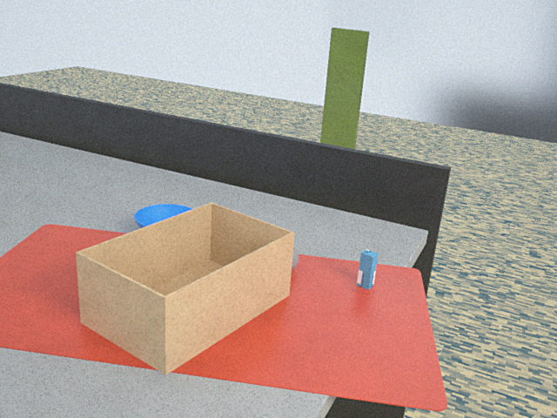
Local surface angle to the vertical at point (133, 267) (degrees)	0
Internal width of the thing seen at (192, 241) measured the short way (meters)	0.144
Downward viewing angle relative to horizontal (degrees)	22
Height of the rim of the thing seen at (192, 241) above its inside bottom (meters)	0.094
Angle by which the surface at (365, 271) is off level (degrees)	90
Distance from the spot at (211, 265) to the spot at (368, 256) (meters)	0.235
